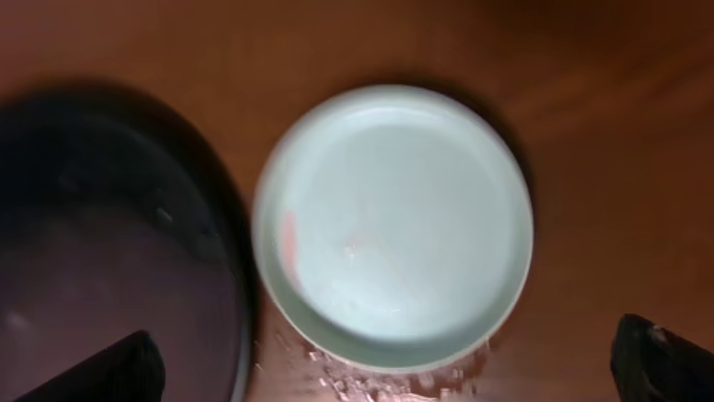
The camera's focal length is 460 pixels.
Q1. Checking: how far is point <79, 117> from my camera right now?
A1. 0.378 m

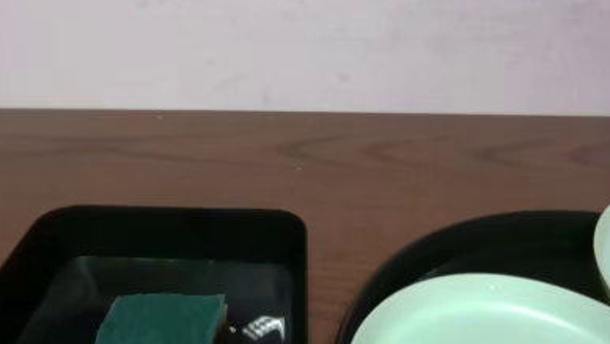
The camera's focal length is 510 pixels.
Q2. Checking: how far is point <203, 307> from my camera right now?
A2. 0.287 m

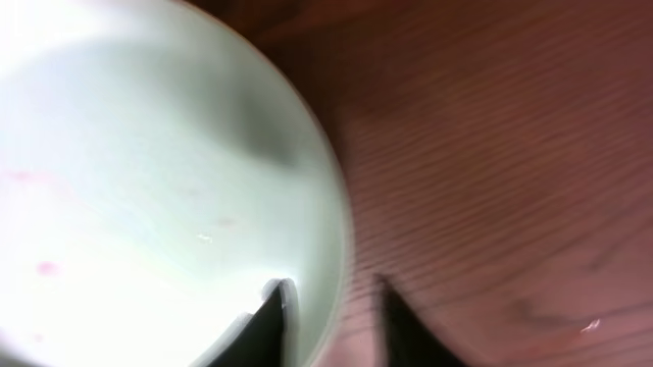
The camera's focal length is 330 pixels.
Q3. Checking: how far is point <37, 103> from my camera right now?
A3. 0.131 m

